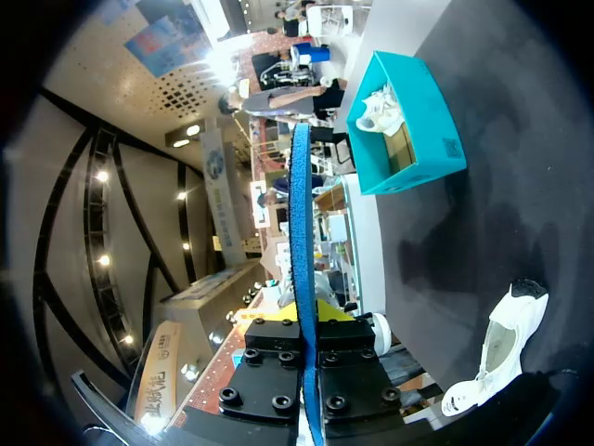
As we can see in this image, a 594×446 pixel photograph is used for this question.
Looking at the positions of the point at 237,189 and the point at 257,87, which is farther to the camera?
the point at 237,189

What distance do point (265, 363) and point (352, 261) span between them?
4.604 ft

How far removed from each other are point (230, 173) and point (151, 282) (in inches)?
176.15

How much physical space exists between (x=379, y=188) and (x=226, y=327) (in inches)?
223.77

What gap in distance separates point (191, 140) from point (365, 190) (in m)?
6.969

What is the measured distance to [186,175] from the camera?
5.890 metres

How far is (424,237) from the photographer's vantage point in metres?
0.517

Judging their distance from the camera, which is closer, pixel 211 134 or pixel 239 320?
pixel 239 320

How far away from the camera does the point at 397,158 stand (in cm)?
58.6

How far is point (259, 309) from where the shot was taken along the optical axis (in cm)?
509.6

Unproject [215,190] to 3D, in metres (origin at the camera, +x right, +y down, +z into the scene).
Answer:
(-3.274, -1.334, 6.108)

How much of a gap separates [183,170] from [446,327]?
7.706 m

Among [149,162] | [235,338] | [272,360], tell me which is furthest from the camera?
[149,162]

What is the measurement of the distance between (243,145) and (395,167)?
682.6cm

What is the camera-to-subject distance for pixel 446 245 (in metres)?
0.410

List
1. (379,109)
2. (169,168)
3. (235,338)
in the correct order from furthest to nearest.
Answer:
(169,168)
(235,338)
(379,109)

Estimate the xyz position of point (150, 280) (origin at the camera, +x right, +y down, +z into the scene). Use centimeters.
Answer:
(-457.2, 147.4, 406.5)

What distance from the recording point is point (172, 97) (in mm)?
3789

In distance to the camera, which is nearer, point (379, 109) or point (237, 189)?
point (379, 109)

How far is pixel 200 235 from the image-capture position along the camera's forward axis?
6313 mm

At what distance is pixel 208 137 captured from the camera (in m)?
5.433

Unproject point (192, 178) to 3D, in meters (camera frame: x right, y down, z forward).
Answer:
(-4.370, -1.843, 6.133)

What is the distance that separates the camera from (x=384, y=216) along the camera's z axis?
2.651 ft
